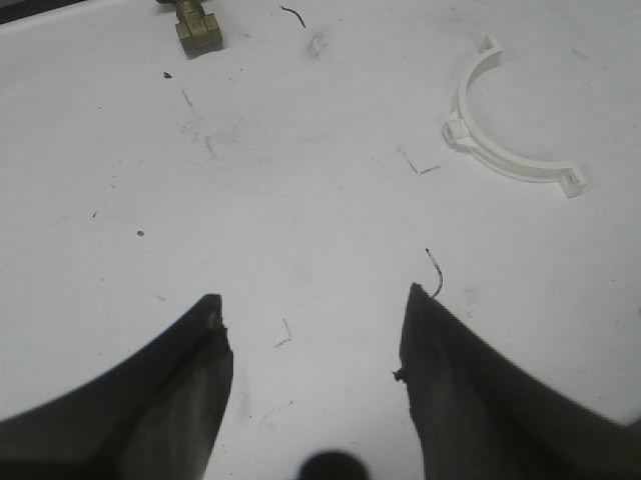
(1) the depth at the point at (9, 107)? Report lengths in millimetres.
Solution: The point at (9, 107) sits 397 millimetres from the camera.
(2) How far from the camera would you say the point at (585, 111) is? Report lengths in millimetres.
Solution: From the viewpoint of this photo, the point at (585, 111) is 392 millimetres away.
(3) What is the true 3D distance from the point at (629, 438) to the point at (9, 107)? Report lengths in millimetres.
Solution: The distance separating the point at (629, 438) and the point at (9, 107) is roughly 457 millimetres.
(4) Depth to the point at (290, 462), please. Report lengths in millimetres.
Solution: In this image, the depth of the point at (290, 462) is roughly 288 millimetres.
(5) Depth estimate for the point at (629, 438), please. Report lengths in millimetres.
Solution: The z-distance from the camera to the point at (629, 438) is 65 millimetres.
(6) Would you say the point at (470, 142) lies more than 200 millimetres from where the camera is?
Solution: Yes
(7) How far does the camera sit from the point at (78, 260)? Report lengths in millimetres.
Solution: From the lens, the point at (78, 260) is about 342 millimetres away.
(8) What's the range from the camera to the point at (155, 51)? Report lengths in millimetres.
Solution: The distance between the lens and the point at (155, 51) is 423 millimetres.
